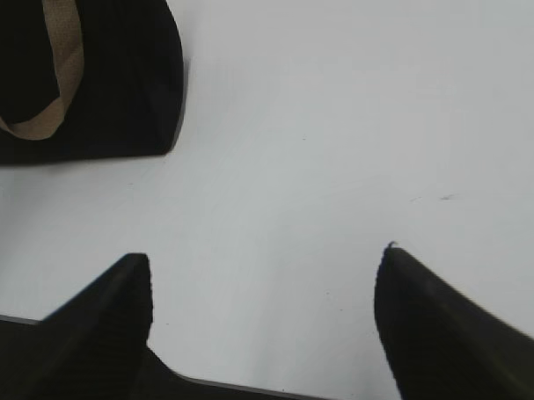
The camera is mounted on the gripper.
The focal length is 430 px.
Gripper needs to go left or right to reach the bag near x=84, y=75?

Left, that's it.

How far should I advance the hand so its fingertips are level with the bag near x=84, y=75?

Approx. 26.9 centimetres.

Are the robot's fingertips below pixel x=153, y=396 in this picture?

No.

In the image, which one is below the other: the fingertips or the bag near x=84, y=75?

The fingertips appear below the bag near x=84, y=75 in the image.

